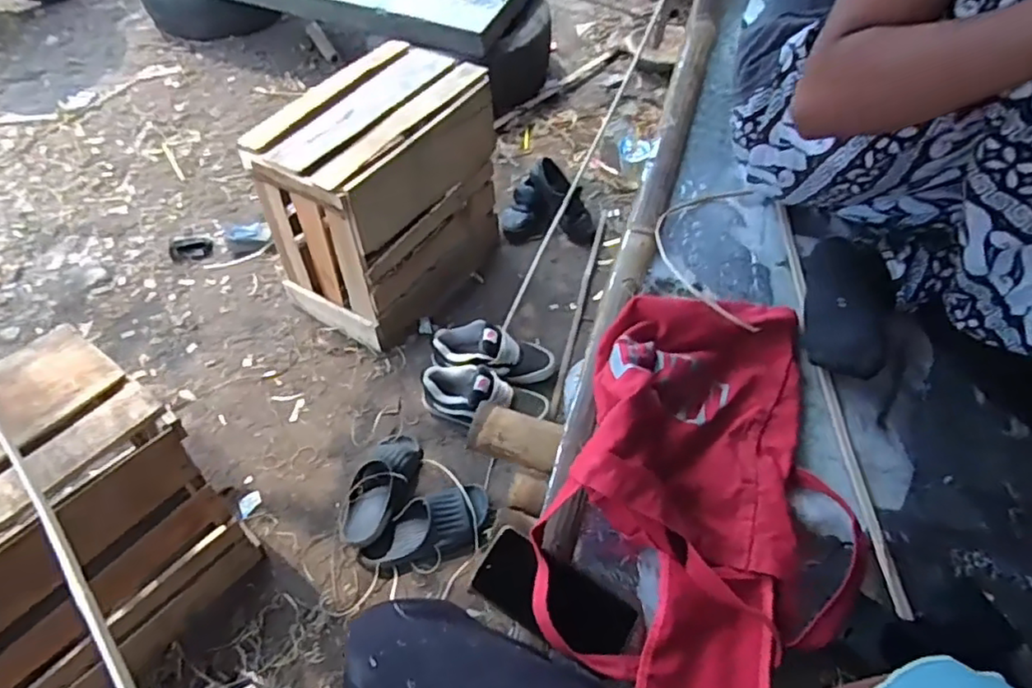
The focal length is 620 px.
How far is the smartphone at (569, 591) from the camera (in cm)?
64.1
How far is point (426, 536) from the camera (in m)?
1.159
